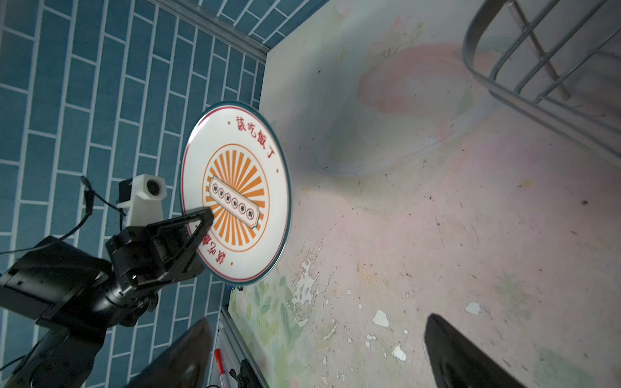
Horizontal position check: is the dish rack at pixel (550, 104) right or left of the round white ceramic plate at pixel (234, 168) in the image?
Right
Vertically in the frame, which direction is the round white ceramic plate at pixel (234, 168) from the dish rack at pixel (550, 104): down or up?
Down
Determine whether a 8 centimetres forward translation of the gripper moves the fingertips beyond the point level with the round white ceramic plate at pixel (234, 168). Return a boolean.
False
